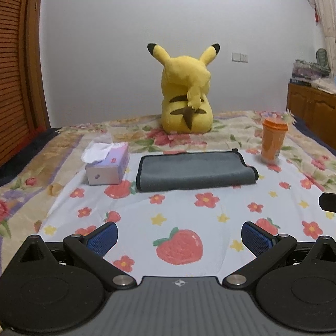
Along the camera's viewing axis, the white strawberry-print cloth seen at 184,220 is 361 mm out.
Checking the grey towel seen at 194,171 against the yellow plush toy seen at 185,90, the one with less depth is the grey towel.
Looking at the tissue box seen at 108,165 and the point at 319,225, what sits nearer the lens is the point at 319,225.
